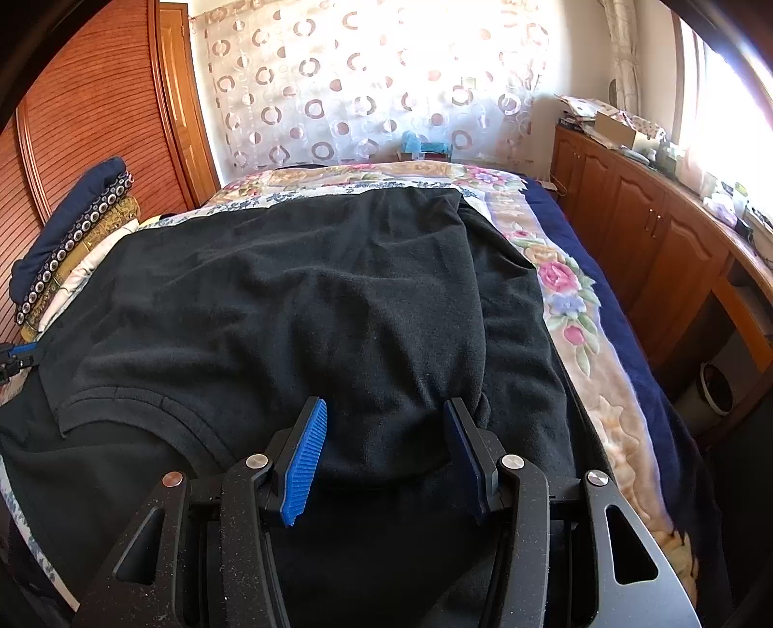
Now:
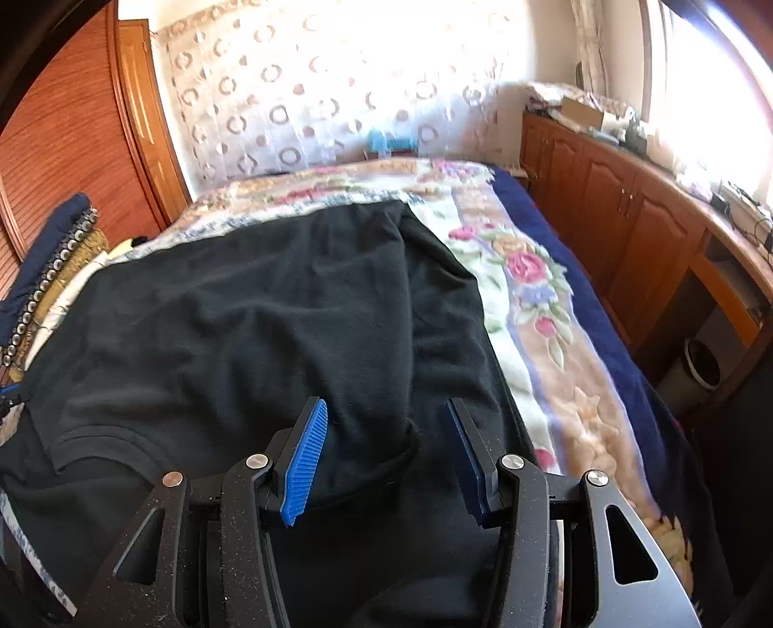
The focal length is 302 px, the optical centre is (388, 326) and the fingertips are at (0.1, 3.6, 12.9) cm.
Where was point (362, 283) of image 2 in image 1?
[430, 259]
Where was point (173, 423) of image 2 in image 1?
[212, 387]
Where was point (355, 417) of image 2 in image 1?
[429, 391]
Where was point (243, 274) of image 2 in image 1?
[299, 241]
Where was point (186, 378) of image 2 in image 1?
[235, 338]
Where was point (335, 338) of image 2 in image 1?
[408, 307]
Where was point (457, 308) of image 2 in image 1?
[520, 293]
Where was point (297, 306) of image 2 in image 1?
[363, 274]
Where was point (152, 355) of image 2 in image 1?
[192, 314]
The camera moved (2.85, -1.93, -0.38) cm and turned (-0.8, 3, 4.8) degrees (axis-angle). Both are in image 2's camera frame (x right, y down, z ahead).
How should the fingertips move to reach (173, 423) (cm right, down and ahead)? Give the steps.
Same point in image 1: (212, 387)
Lens distortion: too large to triangulate
Depth by eye ≈ 14.0 cm
Right of the camera ≈ -13.0 cm
Down from the camera ≈ 5.9 cm
Offset = (right, down, depth) - fingertips = (-13.0, 5.9, 14.0) - (0.1, 3.6, 12.9) = (-13.1, 2.3, 1.1) cm
Between the fingers? no
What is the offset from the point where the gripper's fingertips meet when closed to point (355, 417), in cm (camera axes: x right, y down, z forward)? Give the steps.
Same point in image 1: (429, 391)
Lens distortion: small
With the camera's turn undone = (429, 391) rotated by (0.8, -3, -4.8) degrees = (418, 383)
Shift in x = 418 - 355 = 63 px
Pixels from centre = 418 - 388 = 30 px
Depth = (focal length · move right - pixels from centre · move ahead) / shift = (302 · 2.85 - 30 · (-0.38)) / 63 = (860.7 - (-11.4)) / 63 = 872.1 / 63 = 13.8 cm
Right of the camera ≈ -1.6 cm
Down from the camera ≈ 4.3 cm
Offset = (right, down, depth) - fingertips = (-1.6, 4.3, 13.8) - (0.1, 3.6, 12.9) = (-1.7, 0.7, 0.9) cm
Between the fingers? maybe
